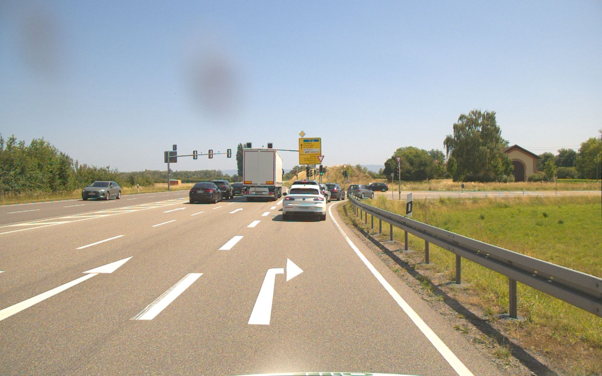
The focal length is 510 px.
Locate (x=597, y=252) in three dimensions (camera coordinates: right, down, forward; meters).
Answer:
(13.75, 3.05, 23.87)

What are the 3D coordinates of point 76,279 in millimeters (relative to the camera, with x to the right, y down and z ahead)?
(-3639, 1432, 8026)

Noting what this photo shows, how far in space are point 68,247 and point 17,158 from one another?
97.7ft

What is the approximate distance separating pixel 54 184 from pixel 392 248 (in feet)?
127

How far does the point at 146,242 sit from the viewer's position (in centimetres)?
1297

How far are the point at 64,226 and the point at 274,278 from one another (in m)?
12.2

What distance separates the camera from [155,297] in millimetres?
6717

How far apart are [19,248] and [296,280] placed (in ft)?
24.1

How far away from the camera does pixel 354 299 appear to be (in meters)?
6.80

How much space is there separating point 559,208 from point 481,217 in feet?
42.5

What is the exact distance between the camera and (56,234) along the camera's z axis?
14.6 metres

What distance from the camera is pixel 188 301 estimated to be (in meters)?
6.59

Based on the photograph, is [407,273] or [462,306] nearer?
[462,306]

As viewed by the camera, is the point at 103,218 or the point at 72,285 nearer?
the point at 72,285

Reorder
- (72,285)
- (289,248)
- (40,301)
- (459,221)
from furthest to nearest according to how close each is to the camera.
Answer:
(459,221) → (289,248) → (72,285) → (40,301)

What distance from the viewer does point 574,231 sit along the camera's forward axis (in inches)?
1273

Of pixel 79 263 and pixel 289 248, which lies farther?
pixel 289 248

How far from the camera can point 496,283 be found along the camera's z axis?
7818 millimetres

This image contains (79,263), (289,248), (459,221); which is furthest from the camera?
(459,221)

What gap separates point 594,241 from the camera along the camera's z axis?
27.8 m

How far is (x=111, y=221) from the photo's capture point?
1915 cm

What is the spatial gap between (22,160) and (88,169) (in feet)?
60.3

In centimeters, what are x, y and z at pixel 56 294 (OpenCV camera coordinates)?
(-340, 143, 691)
